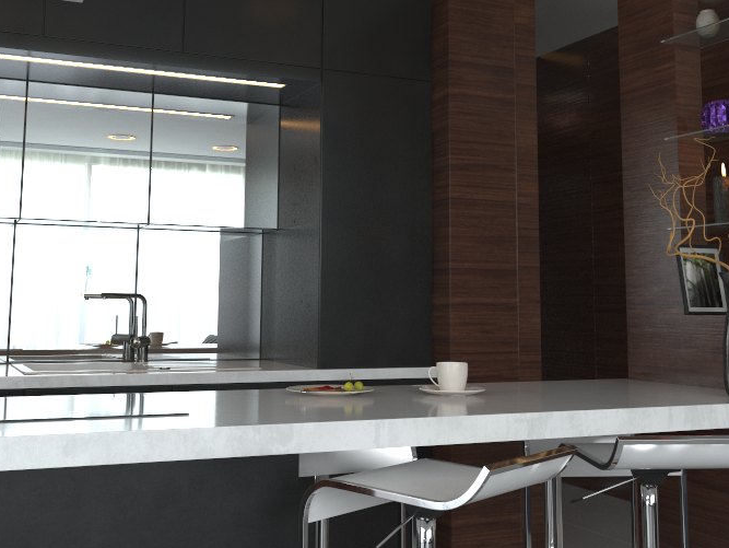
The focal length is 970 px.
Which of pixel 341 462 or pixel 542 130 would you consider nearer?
pixel 341 462

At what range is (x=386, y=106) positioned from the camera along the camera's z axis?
3.86 m

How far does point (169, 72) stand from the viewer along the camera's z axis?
11.8 feet

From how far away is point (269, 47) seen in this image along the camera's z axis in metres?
3.65

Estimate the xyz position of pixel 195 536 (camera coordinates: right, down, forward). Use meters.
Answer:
(-0.36, 0.56, 2.13)

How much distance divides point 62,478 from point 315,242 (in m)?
1.88

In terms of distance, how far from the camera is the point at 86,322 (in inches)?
158

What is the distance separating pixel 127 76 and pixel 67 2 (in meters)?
0.40

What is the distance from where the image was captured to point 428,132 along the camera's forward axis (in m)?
3.94

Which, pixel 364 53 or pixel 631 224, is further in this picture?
pixel 364 53

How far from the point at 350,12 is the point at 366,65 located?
0.73 feet

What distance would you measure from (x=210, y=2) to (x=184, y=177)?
2.54 feet

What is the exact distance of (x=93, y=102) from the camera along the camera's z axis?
383 cm

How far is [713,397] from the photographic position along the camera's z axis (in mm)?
2674

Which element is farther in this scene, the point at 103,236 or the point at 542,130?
the point at 542,130

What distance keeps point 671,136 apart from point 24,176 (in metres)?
2.40

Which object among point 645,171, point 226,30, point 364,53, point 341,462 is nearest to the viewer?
point 341,462

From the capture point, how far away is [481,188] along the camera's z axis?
3870 mm

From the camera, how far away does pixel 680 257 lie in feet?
10.0

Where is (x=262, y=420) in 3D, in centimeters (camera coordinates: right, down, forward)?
(-21, 30, 205)

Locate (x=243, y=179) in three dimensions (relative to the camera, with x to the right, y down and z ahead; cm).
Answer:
(-52, -40, 410)

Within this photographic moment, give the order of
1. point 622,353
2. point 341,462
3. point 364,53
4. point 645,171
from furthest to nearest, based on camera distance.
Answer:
point 622,353, point 364,53, point 645,171, point 341,462

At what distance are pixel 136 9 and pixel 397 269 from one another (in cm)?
141
